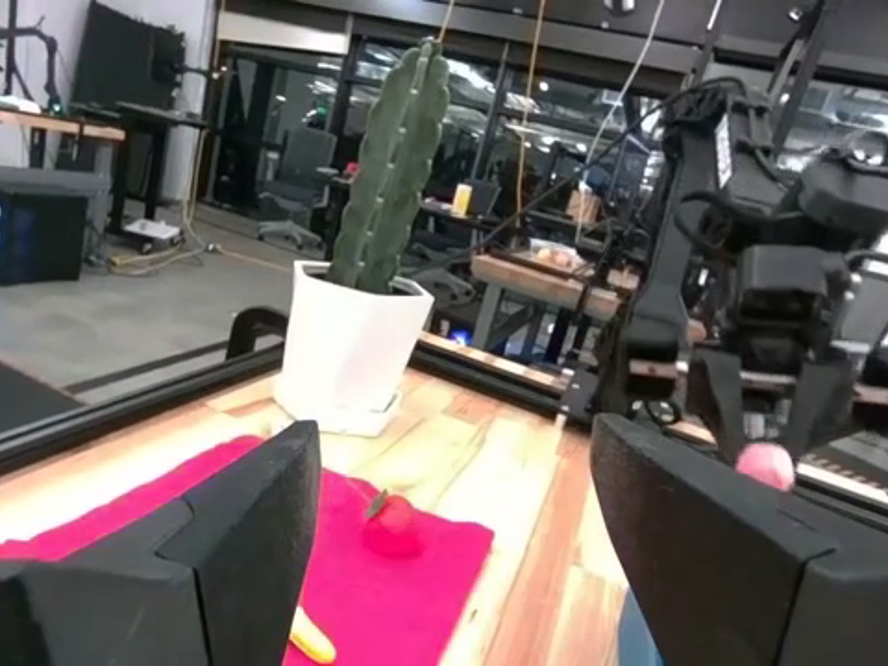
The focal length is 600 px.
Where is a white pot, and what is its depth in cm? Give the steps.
Pixel: (352, 332)
Opposite edges: (285, 339), (405, 362)
Apparent span = sqrt((405 - 285)^2 + (362 - 339)^2) = 122 px
Actual span ≈ 11.7 cm
Distance from the camera = focal length * actual span / apparent span = 600 * 11.7 / 122 = 57.5 cm
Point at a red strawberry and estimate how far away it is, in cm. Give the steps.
Pixel: (394, 539)
Opposite edges: (393, 494), (393, 557)
Apparent span = 557 - 494 = 63 px
Actual span ≈ 4.2 cm
Distance from the camera = focal length * actual span / apparent span = 600 * 4.2 / 63 = 40.0 cm
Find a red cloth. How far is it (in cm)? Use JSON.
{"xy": [382, 602], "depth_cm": 37.1}
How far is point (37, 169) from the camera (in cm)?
319.3
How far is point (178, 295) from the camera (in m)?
3.492
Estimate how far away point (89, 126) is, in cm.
323.9
